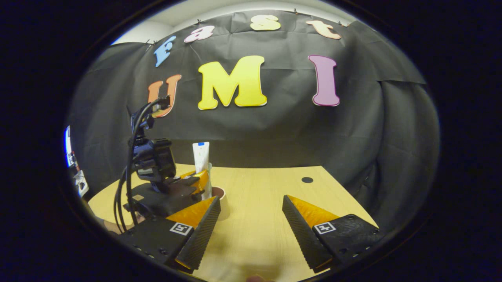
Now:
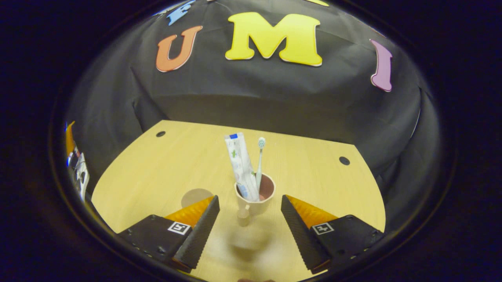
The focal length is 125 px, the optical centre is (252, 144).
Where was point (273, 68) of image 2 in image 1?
[231, 114]
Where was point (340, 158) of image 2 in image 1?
[303, 178]
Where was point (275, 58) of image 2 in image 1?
[232, 104]
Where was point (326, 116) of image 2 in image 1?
[281, 146]
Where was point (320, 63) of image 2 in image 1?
[265, 102]
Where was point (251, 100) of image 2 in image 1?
[219, 142]
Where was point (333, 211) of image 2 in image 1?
hidden
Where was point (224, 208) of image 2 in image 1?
hidden
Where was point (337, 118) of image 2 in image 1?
[292, 145]
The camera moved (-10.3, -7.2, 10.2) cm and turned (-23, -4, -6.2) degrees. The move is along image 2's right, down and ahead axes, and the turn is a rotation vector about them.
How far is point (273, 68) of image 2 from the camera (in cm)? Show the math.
Match in image 1: (231, 114)
Lens distortion: too large to triangulate
Depth by eye ≈ 35.4 cm
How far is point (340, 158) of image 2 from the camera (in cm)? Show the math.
Match in image 1: (303, 178)
Lens distortion: too large to triangulate
Depth by eye ≈ 40.2 cm
